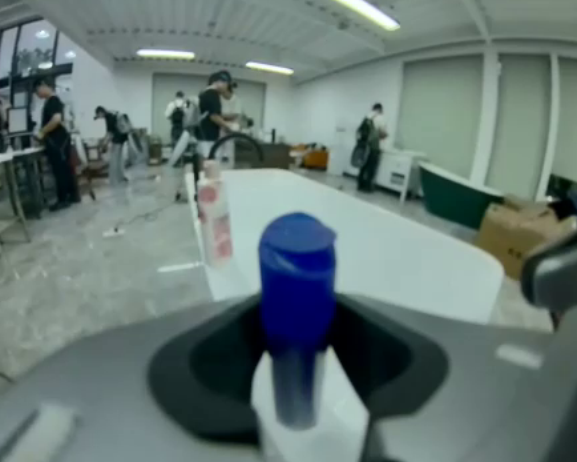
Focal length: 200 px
**Point to the tub.**
(428, 253)

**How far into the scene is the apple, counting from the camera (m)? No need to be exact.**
I don't see any apple in this image.

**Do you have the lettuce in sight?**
Nope

**does the camera sit more than 0.2 m from the blue-capped bottle**
Nope

